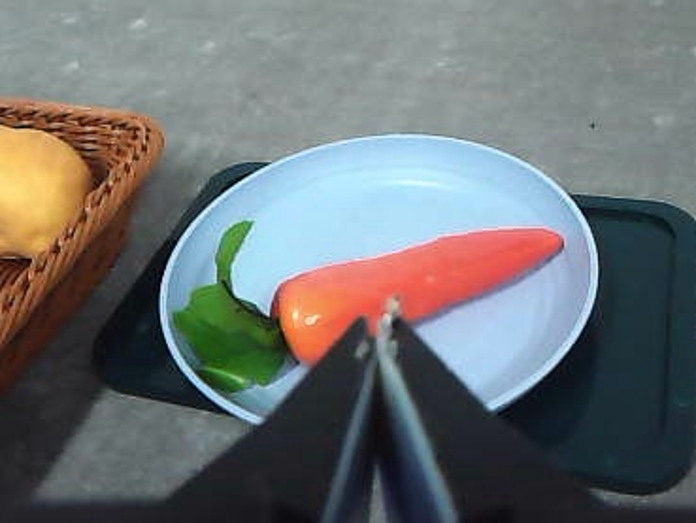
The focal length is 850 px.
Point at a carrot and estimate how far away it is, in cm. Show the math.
Pixel: (410, 280)
Edge pixels: (407, 249), (433, 313)
Apparent span = √((433 − 407)² + (313 − 249)²) = 69 px
Physical span ≈ 3.0 cm
Distance from the camera = focal length × physical span ÷ apparent span = 850 × 3.0 ÷ 69 = 37.0 cm
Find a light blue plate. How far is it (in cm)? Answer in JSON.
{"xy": [383, 189], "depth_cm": 45.5}
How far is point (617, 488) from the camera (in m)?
0.32
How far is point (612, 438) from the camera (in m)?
0.33
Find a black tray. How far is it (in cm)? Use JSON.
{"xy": [634, 369], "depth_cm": 35.4}
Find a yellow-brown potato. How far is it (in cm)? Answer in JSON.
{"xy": [12, 189], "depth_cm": 40.1}
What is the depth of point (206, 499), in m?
0.08
